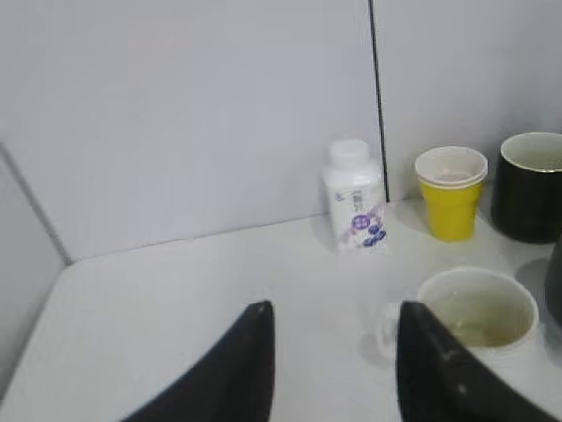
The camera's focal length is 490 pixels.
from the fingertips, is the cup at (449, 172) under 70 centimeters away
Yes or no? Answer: Yes
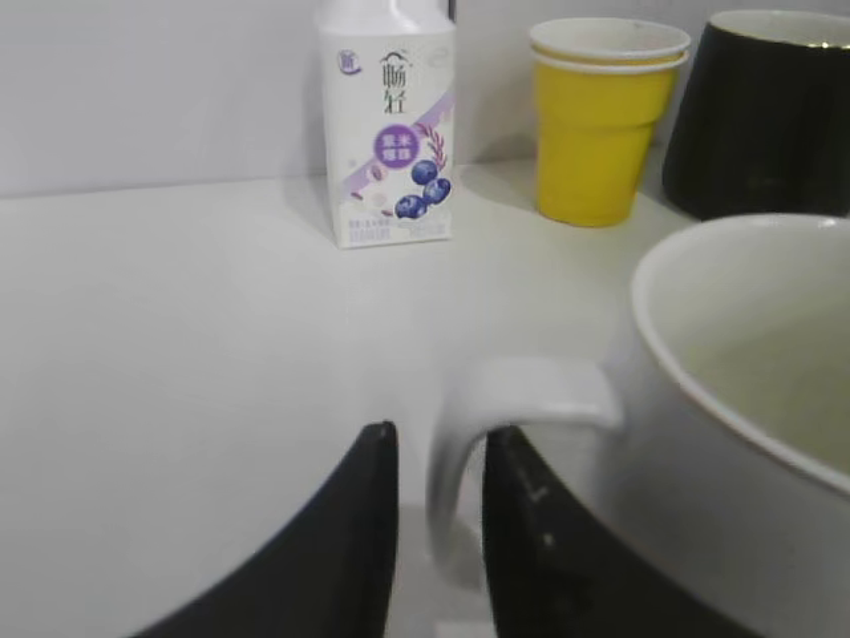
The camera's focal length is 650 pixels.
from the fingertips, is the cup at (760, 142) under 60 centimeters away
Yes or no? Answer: Yes
